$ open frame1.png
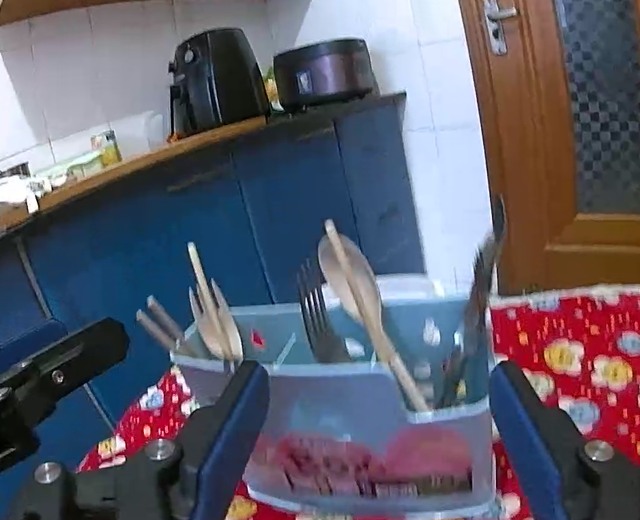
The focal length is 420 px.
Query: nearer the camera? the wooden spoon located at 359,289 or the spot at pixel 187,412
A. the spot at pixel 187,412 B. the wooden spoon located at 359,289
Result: B.
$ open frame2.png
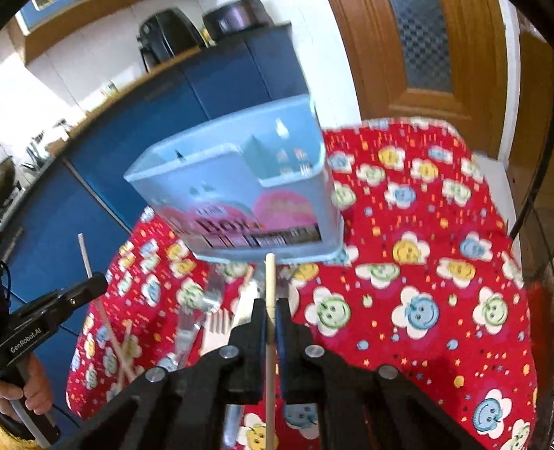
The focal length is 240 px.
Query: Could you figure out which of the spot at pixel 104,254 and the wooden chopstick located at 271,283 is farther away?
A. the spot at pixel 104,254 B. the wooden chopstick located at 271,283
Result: A.
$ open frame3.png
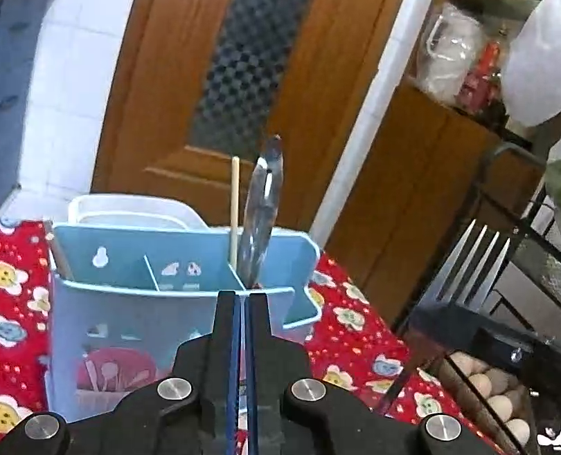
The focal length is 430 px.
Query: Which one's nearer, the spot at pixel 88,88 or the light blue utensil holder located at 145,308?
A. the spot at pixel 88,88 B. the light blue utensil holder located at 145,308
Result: B.
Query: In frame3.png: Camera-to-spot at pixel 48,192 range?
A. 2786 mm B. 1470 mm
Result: B.
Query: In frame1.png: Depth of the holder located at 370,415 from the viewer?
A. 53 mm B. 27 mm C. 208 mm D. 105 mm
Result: C.
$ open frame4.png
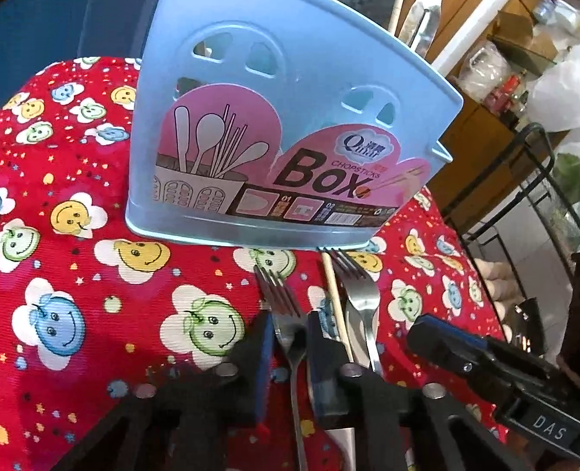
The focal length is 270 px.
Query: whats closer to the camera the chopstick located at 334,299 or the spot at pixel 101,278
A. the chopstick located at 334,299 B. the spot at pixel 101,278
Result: B.
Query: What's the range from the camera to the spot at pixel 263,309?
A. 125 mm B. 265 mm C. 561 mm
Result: A.
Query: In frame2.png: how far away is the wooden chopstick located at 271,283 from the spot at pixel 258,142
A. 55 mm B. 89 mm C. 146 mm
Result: C.
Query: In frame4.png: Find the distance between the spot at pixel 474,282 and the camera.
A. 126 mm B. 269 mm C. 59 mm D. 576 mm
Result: B.
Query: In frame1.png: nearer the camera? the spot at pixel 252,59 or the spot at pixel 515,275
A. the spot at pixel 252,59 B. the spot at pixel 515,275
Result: A.
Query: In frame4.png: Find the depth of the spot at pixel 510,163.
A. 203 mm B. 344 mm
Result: B.
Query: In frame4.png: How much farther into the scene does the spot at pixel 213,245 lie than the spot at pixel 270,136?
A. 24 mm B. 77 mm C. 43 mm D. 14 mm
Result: C.
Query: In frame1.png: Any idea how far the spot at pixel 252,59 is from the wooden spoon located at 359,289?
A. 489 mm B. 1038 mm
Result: B.
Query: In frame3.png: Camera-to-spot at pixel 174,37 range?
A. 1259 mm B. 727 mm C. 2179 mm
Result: A.
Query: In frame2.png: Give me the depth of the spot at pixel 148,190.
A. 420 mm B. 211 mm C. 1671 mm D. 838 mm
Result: B.
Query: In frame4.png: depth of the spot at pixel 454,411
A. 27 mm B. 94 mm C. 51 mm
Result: C.
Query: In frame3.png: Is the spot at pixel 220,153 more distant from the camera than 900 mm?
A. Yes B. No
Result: A.
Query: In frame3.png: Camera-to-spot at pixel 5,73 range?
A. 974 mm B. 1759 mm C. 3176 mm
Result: A.
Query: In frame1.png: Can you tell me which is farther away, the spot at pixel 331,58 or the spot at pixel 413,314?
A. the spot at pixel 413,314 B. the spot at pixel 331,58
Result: B.
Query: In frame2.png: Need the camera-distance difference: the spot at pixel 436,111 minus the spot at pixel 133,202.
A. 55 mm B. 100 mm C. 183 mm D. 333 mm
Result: D.
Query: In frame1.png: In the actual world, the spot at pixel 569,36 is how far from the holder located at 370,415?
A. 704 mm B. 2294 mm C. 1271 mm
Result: C.
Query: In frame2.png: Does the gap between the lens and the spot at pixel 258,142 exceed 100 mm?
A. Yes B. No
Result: A.
